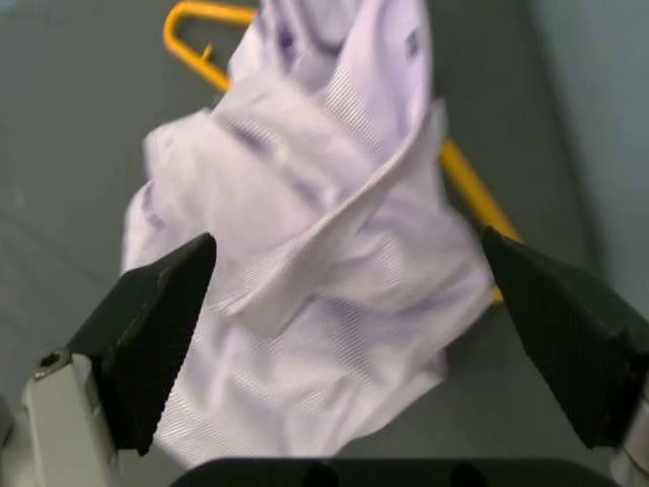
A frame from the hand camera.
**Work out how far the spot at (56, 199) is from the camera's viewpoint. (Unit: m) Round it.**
I'd estimate 0.39 m.

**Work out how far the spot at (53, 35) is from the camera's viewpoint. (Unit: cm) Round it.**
The camera is 46 cm from the spot at (53, 35).

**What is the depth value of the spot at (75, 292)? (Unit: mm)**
363 mm from the camera.

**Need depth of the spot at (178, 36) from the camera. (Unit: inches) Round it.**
About 16 in from the camera.

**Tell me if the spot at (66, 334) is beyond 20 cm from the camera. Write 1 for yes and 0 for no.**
1

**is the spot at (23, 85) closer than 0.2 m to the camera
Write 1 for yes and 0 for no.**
0

